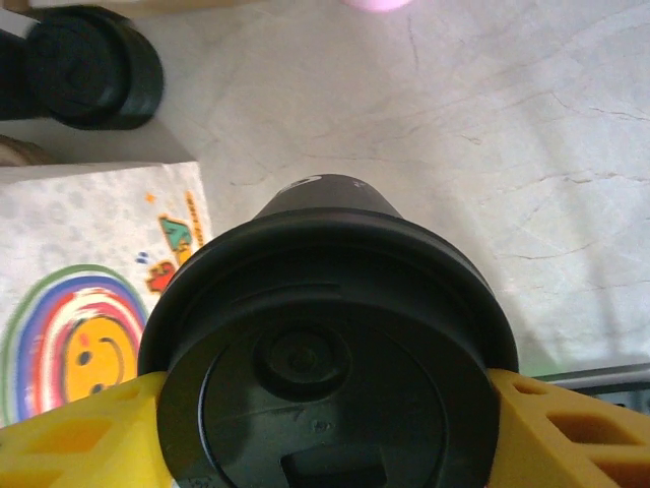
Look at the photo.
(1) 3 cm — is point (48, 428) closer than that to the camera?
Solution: no
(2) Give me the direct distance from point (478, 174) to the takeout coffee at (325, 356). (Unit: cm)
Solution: 30.1 cm
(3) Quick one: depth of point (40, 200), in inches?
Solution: 7.8 in
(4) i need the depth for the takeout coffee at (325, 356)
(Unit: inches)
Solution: 3.0 in
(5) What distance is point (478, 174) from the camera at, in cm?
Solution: 33.5 cm
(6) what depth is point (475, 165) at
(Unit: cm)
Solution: 33.3 cm
